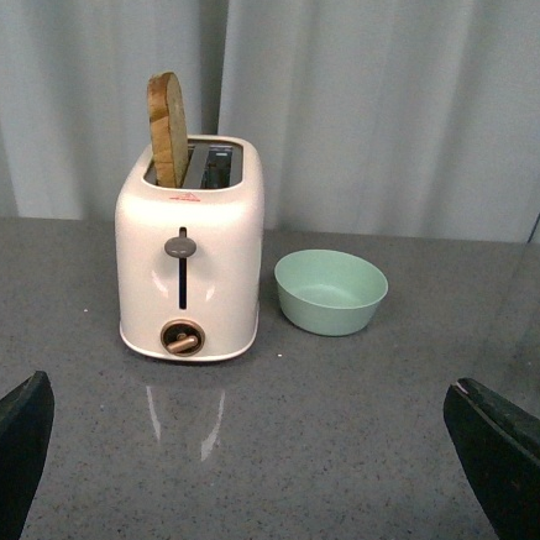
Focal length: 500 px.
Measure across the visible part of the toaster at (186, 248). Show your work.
True size ≈ 12.2 cm
Edges: (116, 248), (261, 248)
Size in pixels = 261 - 116 = 145 px
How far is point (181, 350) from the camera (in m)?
0.432
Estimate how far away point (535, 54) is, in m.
0.580
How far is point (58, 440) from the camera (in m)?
0.392
